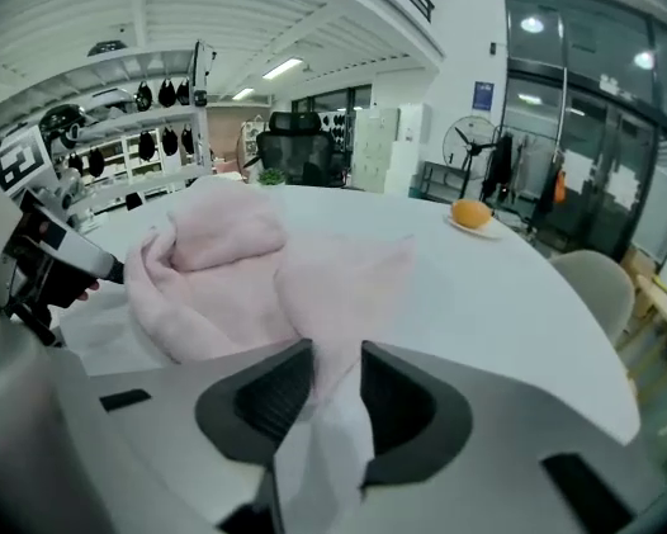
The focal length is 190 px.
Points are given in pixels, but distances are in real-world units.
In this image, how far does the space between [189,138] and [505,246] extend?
2.12 m

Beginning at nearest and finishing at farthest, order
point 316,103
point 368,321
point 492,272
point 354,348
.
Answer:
1. point 354,348
2. point 368,321
3. point 492,272
4. point 316,103

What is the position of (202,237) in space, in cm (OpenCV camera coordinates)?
(-16.2, -3.4, 20.7)

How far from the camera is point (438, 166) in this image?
2.56 metres

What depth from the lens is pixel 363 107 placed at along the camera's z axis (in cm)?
336.7

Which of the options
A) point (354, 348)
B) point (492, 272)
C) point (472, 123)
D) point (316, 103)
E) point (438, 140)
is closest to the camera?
point (354, 348)

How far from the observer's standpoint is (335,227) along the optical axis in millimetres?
354

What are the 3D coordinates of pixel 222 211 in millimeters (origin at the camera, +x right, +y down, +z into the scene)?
(-145, -71, 221)

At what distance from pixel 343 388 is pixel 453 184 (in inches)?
131.54

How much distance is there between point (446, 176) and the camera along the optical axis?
255.1 centimetres

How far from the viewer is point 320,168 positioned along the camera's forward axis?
1.18 metres

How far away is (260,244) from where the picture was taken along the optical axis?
243 millimetres

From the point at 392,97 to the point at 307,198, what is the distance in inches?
147.70

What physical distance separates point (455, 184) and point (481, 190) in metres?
0.40

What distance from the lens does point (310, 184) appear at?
1.21 meters

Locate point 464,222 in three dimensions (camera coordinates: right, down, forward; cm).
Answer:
(29.2, -9.4, 36.6)

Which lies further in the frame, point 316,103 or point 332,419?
point 316,103

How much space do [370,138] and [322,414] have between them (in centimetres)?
377.3

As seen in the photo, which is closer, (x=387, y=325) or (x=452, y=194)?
(x=387, y=325)

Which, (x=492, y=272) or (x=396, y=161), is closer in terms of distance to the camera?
(x=492, y=272)

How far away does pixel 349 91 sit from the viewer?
3374 mm

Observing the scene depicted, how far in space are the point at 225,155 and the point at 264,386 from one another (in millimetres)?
6040

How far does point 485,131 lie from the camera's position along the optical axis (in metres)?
1.87
